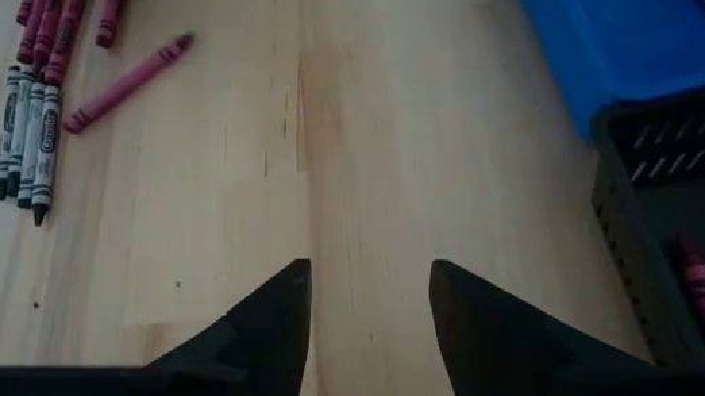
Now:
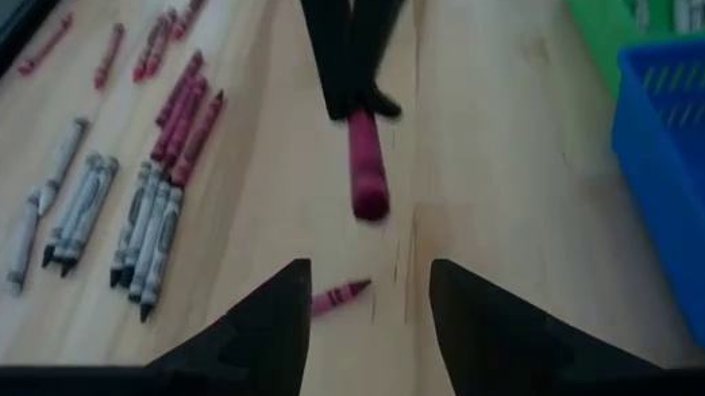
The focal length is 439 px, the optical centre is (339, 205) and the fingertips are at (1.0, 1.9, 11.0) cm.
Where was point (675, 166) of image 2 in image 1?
out of view
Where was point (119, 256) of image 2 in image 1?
[1, 166]
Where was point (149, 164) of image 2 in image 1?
[17, 66]
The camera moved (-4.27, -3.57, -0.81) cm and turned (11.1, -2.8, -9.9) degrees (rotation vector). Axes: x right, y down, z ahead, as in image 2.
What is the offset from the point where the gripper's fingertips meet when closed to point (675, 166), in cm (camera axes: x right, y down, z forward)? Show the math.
In image 1: out of view, so can't triangulate
Depth by eye ≈ 17.9 cm
Right of the camera ≈ 13.9 cm
Down from the camera ≈ -1.6 cm
From the fingertips = (right, down, depth) − fingertips = (13.9, -1.6, 17.9) − (1.0, 1.9, 11.0) = (12.9, -3.5, 6.9) cm
If I closed now, would that point be between the fingertips? no
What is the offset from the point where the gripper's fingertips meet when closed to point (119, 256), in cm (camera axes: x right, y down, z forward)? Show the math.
In image 1: (1, 166)
Lens distortion: small
Without the rotation = (1, 166) rotated by (-11.1, 2.8, 9.9) degrees = (41, 197)
Parallax in x = 41 − 119 = -78 px
Pixels from centre = 41 − 339 = -298 px
Depth = (focal length × move right − pixels from centre × move ahead) ÷ parallax = (439 × (-4.27) − (-298) × (-0.81)) ÷ (-78) = (-1874.53 − 241.38) ÷ (-78) = -2115.91 ÷ (-78) = 27.1 cm
Right of the camera = (x − centre x) × depth ÷ focal length = (119 − 339) × 27.1 ÷ 439 = -13.6 cm
Down from the camera = (y − centre y) × depth ÷ focal length = (256 − 205) × 27.1 ÷ 439 = 3.1 cm
From the fingertips = (right, down, depth) − fingertips = (-13.6, 3.1, 27.1) − (1.0, 1.9, 11.0) = (-14.6, 1.2, 16.1) cm
If I closed now, would that point be between the fingertips? no
